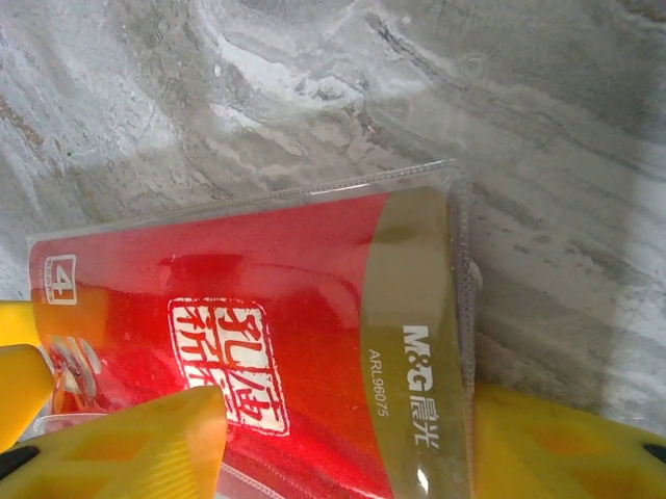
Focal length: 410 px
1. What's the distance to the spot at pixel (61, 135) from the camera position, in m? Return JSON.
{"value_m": 0.153}
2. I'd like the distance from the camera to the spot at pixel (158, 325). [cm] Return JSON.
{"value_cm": 11.5}
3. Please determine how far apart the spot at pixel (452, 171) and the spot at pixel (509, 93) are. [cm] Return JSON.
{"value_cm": 1.7}
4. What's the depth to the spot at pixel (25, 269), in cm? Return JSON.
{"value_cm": 19.3}
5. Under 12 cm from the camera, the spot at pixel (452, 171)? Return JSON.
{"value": true}
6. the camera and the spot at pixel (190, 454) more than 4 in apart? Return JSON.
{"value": false}
